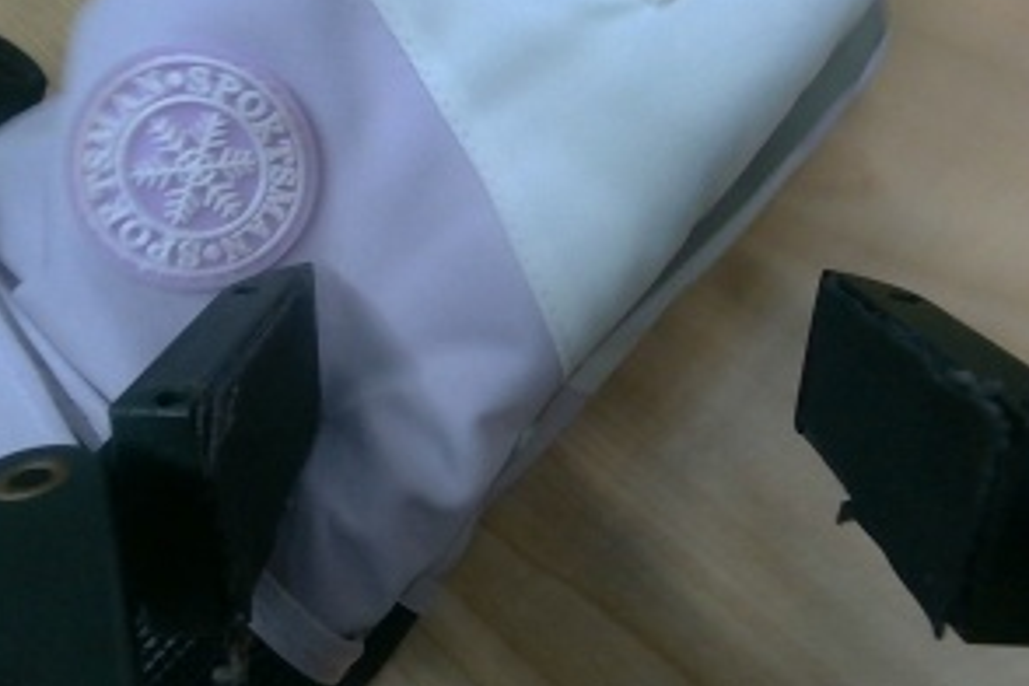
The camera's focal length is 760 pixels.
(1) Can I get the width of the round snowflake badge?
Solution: 3.2 cm
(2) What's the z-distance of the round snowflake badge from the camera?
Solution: 10.9 cm
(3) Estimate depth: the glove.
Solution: 11.2 cm
